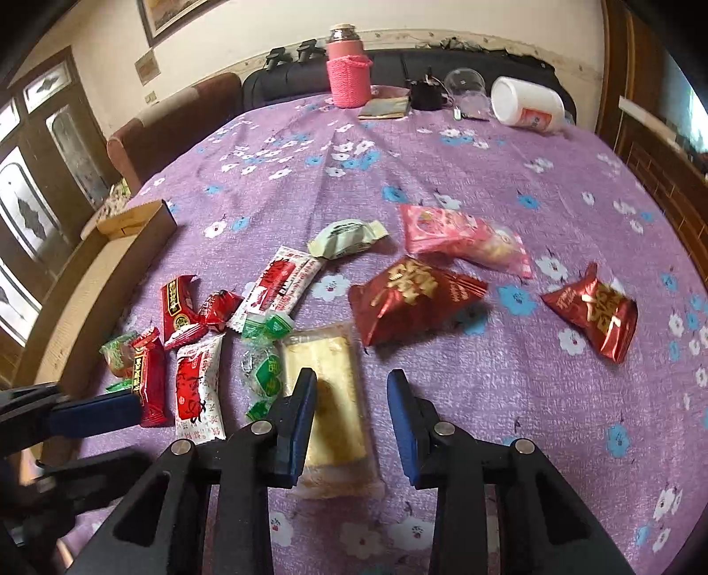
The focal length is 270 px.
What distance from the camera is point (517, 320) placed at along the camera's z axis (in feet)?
0.461

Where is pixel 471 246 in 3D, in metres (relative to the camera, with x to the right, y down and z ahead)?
(0.076, -0.036, 0.154)

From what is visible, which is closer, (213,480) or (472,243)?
(213,480)

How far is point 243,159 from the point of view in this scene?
0.338 m

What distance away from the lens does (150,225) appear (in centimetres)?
22.0

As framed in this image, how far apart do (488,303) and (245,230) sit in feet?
0.667

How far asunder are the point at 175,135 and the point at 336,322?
1579 mm

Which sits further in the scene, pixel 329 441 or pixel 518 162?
pixel 518 162

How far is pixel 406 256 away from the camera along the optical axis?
142mm

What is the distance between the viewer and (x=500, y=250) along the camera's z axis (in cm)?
15.4

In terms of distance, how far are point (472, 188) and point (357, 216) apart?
11.4 centimetres

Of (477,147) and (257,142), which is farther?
(257,142)

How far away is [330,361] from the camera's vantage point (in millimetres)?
135

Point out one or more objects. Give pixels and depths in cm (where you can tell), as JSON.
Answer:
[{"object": "pink knitted-sleeve flask", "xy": [349, 74], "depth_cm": 36.8}, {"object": "purple flowered tablecloth", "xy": [442, 168], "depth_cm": 24.1}, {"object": "pink packet", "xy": [460, 236], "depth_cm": 15.4}, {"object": "clear cup", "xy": [465, 82]}, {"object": "tipped white jar", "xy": [526, 105], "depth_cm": 25.7}, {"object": "small booklet", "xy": [385, 107], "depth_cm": 38.0}]

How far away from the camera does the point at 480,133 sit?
0.297 m

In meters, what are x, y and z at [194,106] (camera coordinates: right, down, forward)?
(-0.888, -1.138, 1.056)

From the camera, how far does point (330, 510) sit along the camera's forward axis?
0.328ft

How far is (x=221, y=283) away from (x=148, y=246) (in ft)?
0.403
